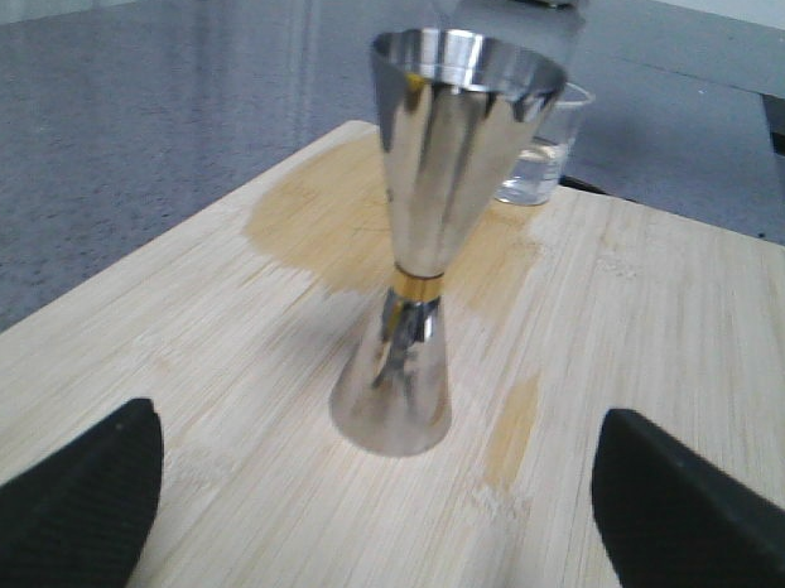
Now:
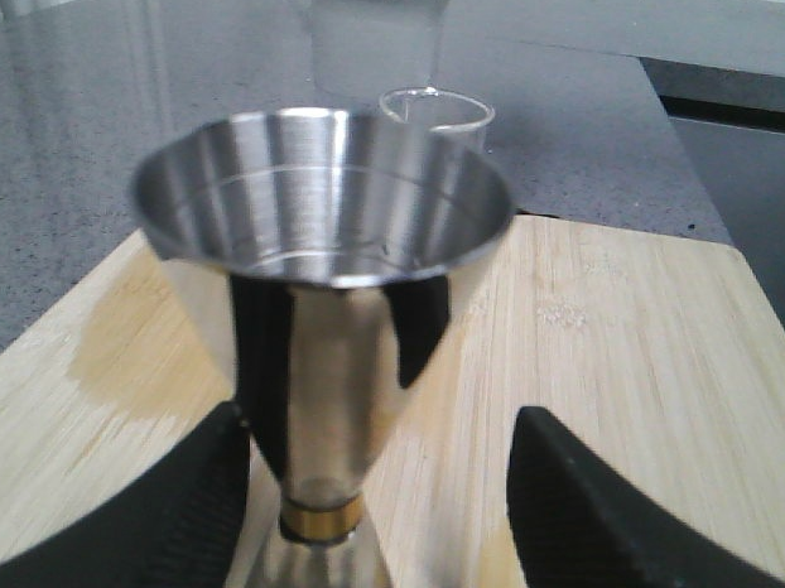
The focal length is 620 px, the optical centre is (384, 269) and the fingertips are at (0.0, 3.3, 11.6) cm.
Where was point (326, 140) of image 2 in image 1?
[467, 52]
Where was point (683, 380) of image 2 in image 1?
[706, 327]
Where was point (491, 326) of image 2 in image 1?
[555, 264]
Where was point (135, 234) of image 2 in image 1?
[292, 156]
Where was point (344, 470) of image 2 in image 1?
[437, 239]
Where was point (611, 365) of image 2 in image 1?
[648, 306]
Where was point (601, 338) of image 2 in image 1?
[645, 288]
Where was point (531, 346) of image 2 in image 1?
[585, 282]
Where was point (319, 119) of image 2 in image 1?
[467, 38]
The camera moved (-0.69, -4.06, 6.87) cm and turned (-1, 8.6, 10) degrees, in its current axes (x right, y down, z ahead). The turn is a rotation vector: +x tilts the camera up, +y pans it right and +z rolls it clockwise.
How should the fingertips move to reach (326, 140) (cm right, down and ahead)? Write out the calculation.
In image 1: (467, 52)
Lens distortion: small
With the camera's turn undone = (467, 52) rotated by (1, -8.6, -10) degrees = (334, 38)
Parallax in y = 38 − 140 = -102 px
Pixels from centre = 38 − 269 = -231 px
Depth = (focal length × move down − pixels from centre × move ahead) ÷ parallax = (620 × (-4.06) − (-231) × 6.87) ÷ (-102) = (-2517.2 − (-1586.97)) ÷ (-102) = -930.23 ÷ (-102) = 9.1 cm
Right of the camera = (x − centre x) × depth ÷ focal length = (326 − 384) × 9.1 ÷ 620 = -0.9 cm
Down from the camera = (y − centre y) × depth ÷ focal length = (140 − 269) × 9.1 ÷ 620 = -1.9 cm
From the fingertips = (right, down, depth) − fingertips = (-0.9, -1.9, 9.1) − (0.0, 3.3, 11.6) = (-0.9, -5.2, -2.5) cm
Between the fingers? no
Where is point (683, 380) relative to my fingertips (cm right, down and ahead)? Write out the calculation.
In image 1: (706, 327)
Lens distortion: small
With the camera's turn undone = (706, 327) rotated by (1, -8.6, -10) degrees = (600, 267)
Parallax in y = 267 − 380 = -113 px
Pixels from centre = 267 − 269 = -2 px
Depth = (focal length × move down − pixels from centre × move ahead) ÷ parallax = (620 × (-4.06) − (-2) × 6.87) ÷ (-113) = (-2517.2 − (-13.74)) ÷ (-113) = -2503.46 ÷ (-113) = 22.2 cm
Right of the camera = (x − centre x) × depth ÷ focal length = (683 − 384) × 22.2 ÷ 620 = 10.7 cm
Down from the camera = (y − centre y) × depth ÷ focal length = (380 − 269) × 22.2 ÷ 620 = 4.0 cm
From the fingertips = (right, down, depth) − fingertips = (10.7, 4.0, 22.2) − (0.0, 3.3, 11.6) = (10.7, 0.7, 10.6) cm
Between the fingers? no
